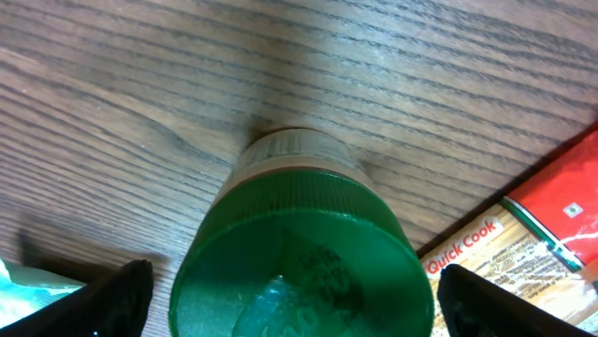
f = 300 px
<question>I need the distance between the fingertips and the green-lidded jar.</question>
<answer>approximately 24 mm</answer>
